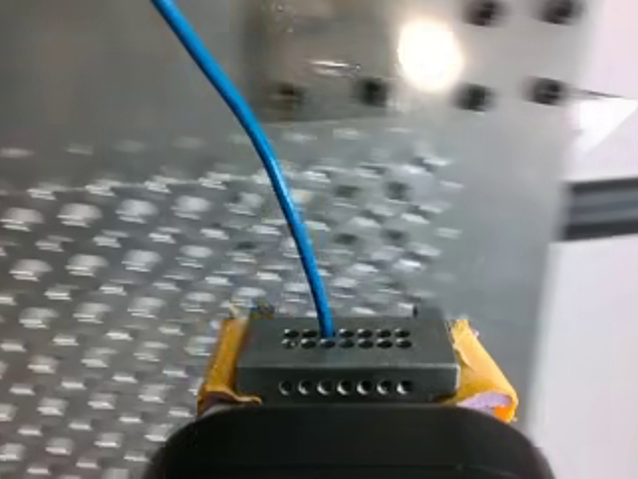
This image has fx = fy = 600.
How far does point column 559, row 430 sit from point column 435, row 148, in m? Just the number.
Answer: 0.186
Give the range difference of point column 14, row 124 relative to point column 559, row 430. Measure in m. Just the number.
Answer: -0.111
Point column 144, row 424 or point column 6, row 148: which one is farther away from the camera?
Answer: point column 144, row 424
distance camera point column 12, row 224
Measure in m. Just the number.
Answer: 0.224
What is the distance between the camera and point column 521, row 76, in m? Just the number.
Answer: 0.231
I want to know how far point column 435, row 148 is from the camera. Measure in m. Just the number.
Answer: 0.236
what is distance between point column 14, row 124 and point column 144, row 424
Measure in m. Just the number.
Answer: 0.131
